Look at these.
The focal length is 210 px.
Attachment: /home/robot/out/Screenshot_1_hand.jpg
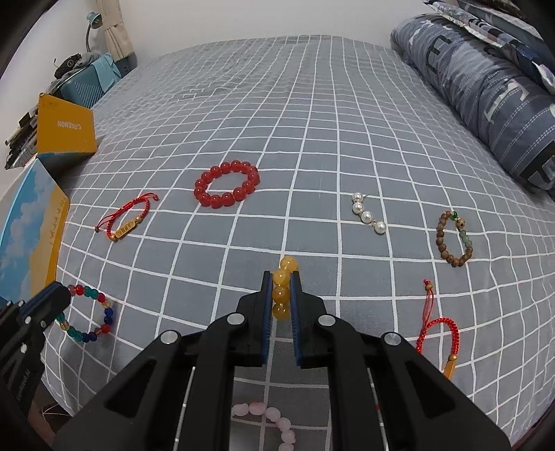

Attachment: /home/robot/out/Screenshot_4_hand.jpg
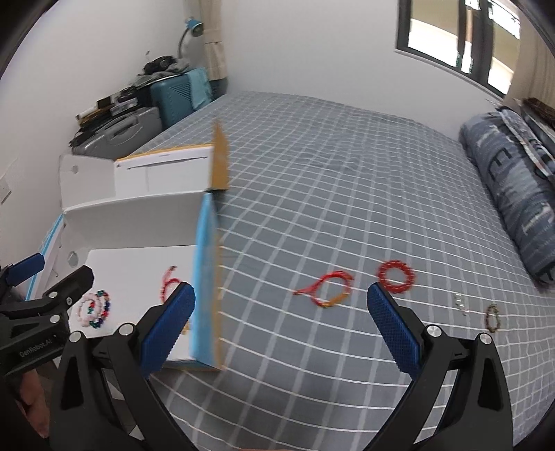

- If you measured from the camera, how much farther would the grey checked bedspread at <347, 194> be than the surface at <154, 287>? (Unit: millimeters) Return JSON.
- {"estimate_mm": 219}
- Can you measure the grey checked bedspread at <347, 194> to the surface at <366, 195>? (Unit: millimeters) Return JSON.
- {"estimate_mm": 54}
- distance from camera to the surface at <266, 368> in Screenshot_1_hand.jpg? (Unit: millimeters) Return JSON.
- {"estimate_mm": 134}
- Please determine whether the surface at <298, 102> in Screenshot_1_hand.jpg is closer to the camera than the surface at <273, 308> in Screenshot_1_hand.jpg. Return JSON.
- {"estimate": false}
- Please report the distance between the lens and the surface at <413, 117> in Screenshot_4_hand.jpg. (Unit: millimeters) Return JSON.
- {"estimate_mm": 886}
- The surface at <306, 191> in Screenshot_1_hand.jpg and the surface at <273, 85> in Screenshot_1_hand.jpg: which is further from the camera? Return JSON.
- {"estimate": "surface at <273, 85> in Screenshot_1_hand.jpg"}
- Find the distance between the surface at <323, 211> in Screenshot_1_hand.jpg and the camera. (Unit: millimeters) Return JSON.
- {"estimate_mm": 211}
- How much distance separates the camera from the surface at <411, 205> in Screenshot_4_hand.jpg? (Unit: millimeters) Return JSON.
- {"estimate_mm": 519}
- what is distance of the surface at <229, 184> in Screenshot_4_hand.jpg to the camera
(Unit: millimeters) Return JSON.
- {"estimate_mm": 536}
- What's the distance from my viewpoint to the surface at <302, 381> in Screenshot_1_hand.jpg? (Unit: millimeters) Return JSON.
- {"estimate_mm": 128}
